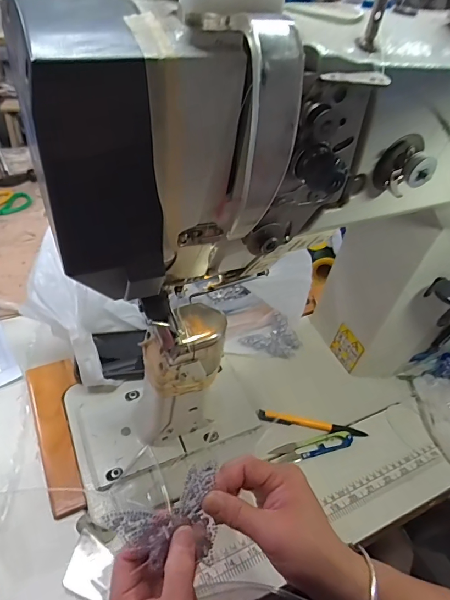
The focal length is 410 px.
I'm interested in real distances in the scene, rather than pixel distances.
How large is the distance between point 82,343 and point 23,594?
24.3 centimetres

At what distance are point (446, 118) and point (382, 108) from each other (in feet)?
0.19

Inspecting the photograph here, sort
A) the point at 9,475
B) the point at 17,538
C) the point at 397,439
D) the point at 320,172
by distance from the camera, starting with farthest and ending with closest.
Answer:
the point at 397,439 → the point at 9,475 → the point at 17,538 → the point at 320,172

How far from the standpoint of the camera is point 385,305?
0.50 metres

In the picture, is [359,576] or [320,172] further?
[359,576]

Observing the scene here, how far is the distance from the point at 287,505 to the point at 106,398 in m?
0.27

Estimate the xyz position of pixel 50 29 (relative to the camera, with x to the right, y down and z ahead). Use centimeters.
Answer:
(-7.2, -11.2, 16.8)

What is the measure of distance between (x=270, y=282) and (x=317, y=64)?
38.1 cm

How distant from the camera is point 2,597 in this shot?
0.36 m

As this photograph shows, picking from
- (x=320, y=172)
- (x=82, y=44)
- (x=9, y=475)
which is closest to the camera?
(x=82, y=44)

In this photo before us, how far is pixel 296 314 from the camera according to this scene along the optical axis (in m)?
0.61

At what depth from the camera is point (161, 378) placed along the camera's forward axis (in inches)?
15.06

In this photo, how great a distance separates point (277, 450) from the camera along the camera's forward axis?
49.4cm

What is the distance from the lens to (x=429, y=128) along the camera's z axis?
266 mm

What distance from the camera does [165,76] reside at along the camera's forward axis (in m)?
0.18

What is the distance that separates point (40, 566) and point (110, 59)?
1.398 feet

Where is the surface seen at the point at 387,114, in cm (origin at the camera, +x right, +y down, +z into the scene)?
(9.6, -10.9, 24.1)

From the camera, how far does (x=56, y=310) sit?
488 mm

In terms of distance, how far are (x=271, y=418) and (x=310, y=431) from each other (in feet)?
0.17

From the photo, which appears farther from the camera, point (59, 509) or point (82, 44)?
point (59, 509)

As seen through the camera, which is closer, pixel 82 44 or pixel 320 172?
pixel 82 44

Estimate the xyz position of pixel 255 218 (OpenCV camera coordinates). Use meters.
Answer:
(0.017, -0.045, 0.225)

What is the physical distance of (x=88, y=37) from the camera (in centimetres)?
17.2
